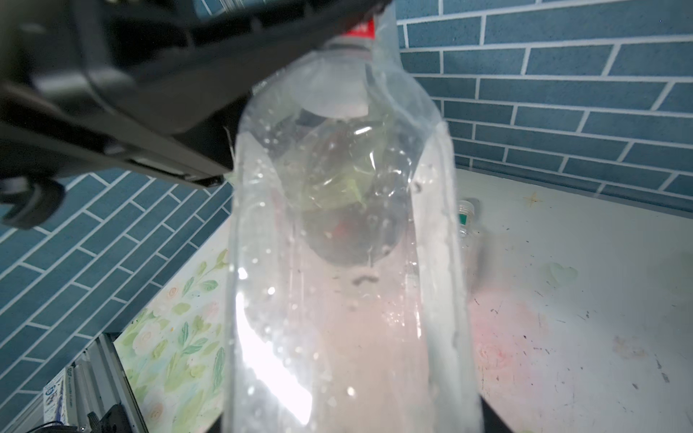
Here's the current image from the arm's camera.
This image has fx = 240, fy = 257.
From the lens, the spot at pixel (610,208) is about 0.396 m away.
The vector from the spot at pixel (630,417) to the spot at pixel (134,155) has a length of 0.476 m.
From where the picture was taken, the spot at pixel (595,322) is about 0.324 m away.
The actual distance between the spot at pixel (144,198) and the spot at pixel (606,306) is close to 0.882 m.
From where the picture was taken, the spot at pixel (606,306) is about 0.329 m away.
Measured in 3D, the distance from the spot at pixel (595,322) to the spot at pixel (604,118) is 0.269 m.
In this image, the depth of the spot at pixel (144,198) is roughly 0.572 m.
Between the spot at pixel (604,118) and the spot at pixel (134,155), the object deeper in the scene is the spot at pixel (604,118).
